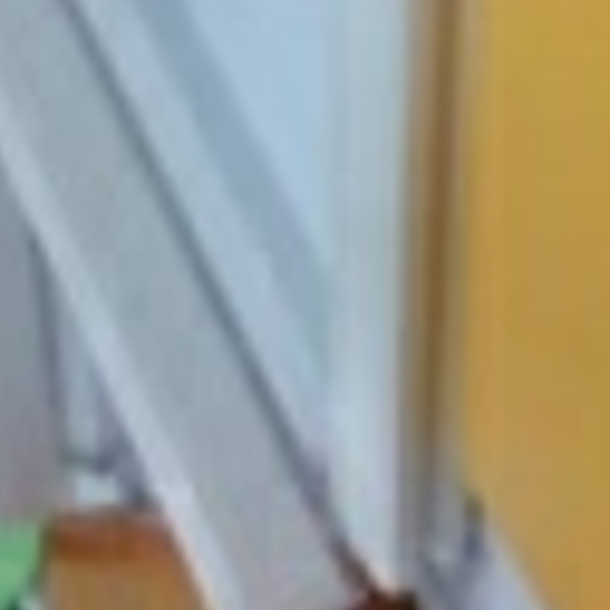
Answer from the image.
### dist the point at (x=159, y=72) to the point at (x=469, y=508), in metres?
0.052 m

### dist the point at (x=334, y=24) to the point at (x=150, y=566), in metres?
0.080 m

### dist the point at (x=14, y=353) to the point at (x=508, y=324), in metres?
0.103 m

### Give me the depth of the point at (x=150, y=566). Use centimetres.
16.2 cm

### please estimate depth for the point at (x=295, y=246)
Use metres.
0.132 m

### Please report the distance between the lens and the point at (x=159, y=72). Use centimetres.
14.2 cm

